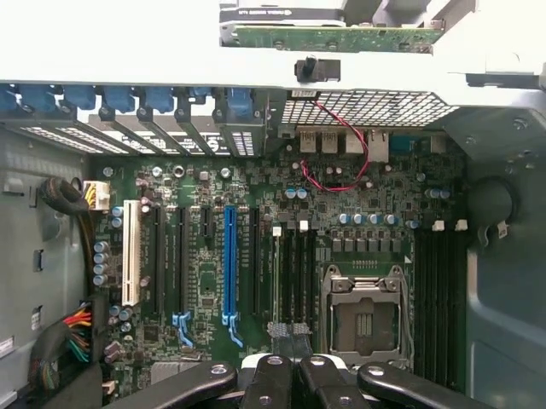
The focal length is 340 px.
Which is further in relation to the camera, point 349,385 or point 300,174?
point 300,174

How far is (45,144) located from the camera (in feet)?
0.755

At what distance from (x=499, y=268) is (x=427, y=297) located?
61 mm

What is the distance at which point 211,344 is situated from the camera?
0.941 feet

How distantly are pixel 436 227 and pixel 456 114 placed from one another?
96mm

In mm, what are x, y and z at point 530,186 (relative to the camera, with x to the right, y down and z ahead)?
(178, -15, 229)

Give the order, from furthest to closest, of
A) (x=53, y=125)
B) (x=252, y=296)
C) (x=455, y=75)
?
(x=252, y=296)
(x=53, y=125)
(x=455, y=75)

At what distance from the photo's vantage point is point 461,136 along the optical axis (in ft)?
0.785

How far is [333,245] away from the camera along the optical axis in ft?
0.944

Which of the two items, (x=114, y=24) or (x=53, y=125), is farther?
(x=114, y=24)

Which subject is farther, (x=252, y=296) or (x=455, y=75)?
(x=252, y=296)

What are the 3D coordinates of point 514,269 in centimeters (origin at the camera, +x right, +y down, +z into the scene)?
(17.9, 4.5, 24.5)

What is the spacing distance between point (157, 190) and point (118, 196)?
34 mm

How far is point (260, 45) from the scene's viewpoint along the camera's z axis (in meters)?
0.256

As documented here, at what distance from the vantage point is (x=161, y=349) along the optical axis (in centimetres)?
28.5

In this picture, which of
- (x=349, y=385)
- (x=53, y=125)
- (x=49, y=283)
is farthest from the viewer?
(x=49, y=283)

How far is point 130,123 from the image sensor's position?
0.192 m

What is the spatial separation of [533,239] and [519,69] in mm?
125

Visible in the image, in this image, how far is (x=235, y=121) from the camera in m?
0.182

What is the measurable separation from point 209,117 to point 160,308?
0.172 meters

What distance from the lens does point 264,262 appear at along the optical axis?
0.291m

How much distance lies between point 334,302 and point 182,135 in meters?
0.181

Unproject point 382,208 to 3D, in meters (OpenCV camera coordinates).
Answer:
(0.097, 0.000, 0.294)
